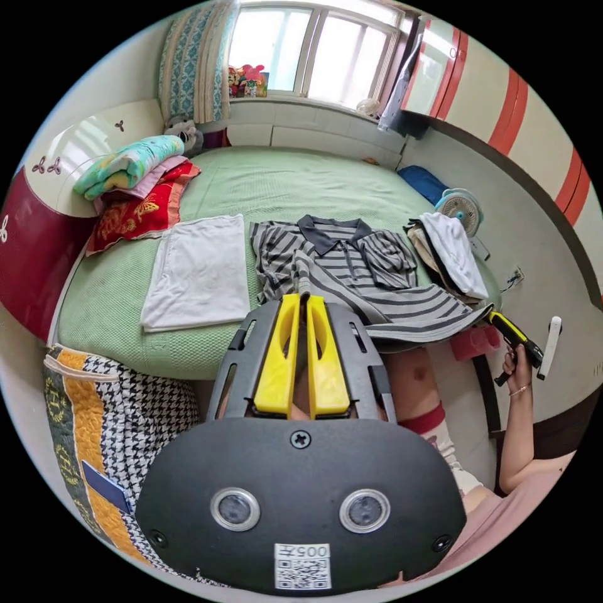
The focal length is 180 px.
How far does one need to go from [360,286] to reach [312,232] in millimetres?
227

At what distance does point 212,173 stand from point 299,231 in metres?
0.72

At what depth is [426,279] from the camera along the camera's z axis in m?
0.54

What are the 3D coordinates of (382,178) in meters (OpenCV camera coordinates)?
(0.616, -0.993, 1.083)

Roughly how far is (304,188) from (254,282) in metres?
0.58

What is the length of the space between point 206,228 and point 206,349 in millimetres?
379

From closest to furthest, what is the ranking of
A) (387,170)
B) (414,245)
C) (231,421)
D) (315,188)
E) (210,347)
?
(231,421) < (210,347) < (414,245) < (315,188) < (387,170)

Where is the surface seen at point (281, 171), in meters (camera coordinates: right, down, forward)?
(-0.126, -0.739, 0.809)

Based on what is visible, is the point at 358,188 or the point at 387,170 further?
the point at 387,170

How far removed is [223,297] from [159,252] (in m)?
0.28

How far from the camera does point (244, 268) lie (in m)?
0.43

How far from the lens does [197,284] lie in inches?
15.46

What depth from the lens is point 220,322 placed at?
14.40 inches

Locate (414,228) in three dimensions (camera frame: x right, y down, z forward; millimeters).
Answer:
(436, -303, 580)

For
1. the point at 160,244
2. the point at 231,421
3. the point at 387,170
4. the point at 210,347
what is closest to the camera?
the point at 231,421

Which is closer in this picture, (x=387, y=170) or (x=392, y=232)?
(x=392, y=232)

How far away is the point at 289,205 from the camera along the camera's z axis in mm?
604

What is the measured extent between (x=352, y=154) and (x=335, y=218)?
4.329 ft

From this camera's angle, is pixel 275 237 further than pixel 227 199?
No

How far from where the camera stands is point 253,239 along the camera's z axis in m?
0.47

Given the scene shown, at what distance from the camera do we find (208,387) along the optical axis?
637mm

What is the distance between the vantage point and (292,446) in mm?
45

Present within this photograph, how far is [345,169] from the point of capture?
102.1cm
